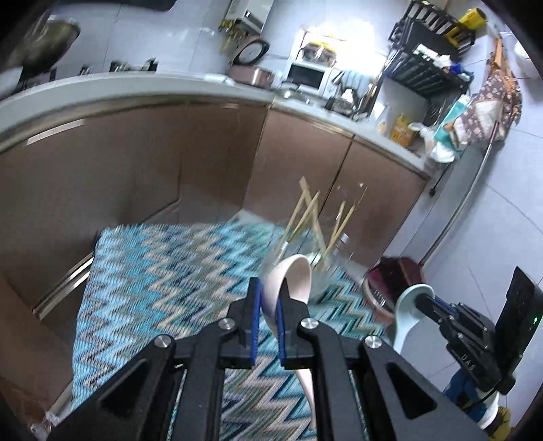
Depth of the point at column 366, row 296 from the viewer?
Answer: ~73.1cm.
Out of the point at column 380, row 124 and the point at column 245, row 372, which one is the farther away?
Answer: The point at column 380, row 124.
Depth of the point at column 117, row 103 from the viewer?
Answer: ~26.1cm.
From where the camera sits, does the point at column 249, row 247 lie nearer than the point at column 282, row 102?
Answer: Yes.
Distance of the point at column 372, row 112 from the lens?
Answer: ~118.0cm.
